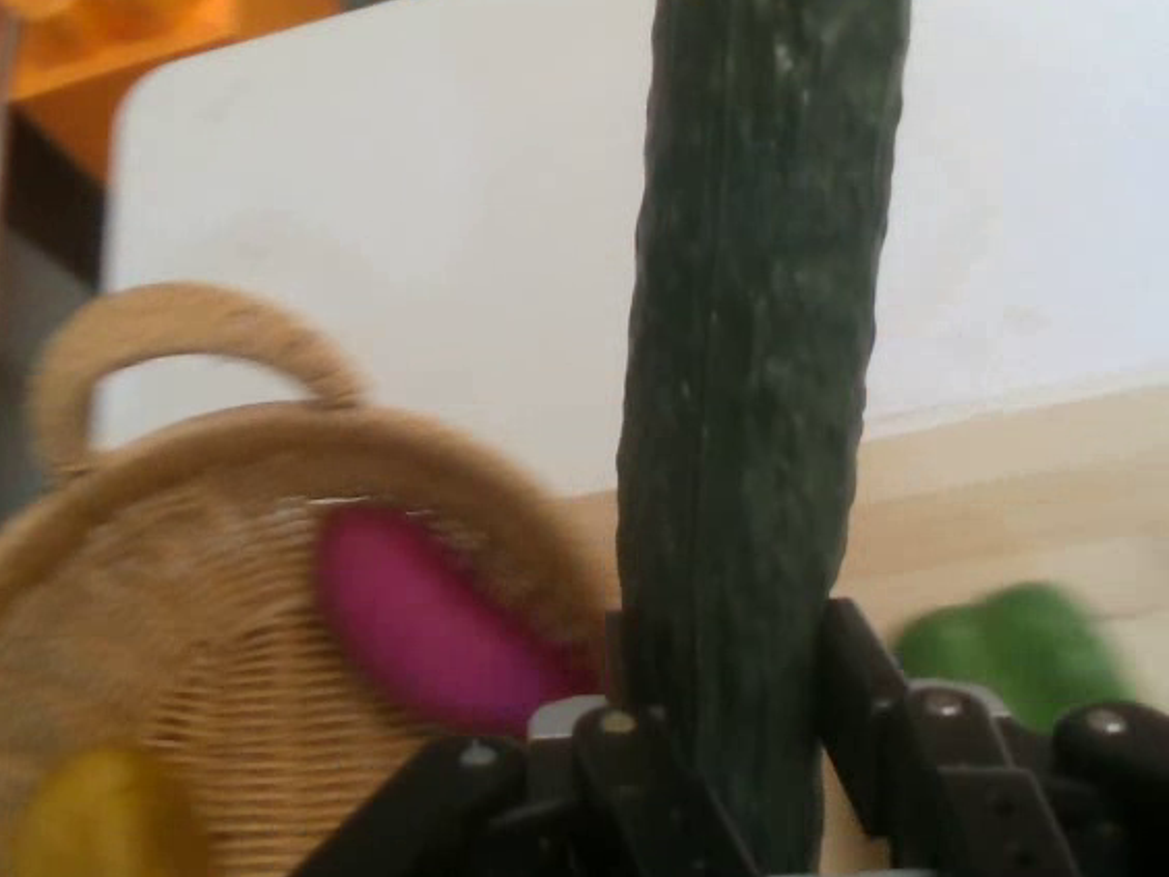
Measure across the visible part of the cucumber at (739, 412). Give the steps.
Real span ~ 3.1 cm
Opposite edges: (626, 401), (862, 425)
Span in the image = sqrt((862 - 626)**2 + (425 - 401)**2) = 237 px
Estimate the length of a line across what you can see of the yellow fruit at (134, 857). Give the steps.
Real span ~ 5.7 cm
Opposite edges: (11, 857), (208, 857)
Span in the image = 208 - 11 = 197 px
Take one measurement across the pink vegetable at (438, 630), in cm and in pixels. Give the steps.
Real span ~ 4.3 cm
Opposite edges: (388, 692), (475, 586)
Span in the image = sqrt((475 - 388)**2 + (692 - 586)**2) = 137 px
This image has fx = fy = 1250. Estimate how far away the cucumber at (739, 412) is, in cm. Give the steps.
Distance from the camera = focal length * real span / span in the image = 1250 * 3.1 / 237 = 16.4 cm
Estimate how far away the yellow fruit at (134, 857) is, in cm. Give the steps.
Distance from the camera = focal length * real span / span in the image = 1250 * 5.7 / 197 = 36.2 cm
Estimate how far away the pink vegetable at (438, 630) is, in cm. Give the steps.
Distance from the camera = focal length * real span / span in the image = 1250 * 4.3 / 137 = 39.2 cm
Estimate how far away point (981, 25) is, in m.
0.460
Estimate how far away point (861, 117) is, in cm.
15.3
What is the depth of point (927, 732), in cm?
13.1
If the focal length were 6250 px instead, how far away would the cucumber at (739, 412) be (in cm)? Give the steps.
Distance from the camera = focal length * real span / span in the image = 6250 * 3.1 / 237 = 81.8 cm
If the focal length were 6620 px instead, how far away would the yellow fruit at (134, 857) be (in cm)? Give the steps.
Distance from the camera = focal length * real span / span in the image = 6620 * 5.7 / 197 = 191.5 cm
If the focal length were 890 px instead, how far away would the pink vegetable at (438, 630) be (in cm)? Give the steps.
Distance from the camera = focal length * real span / span in the image = 890 * 4.3 / 137 = 27.9 cm
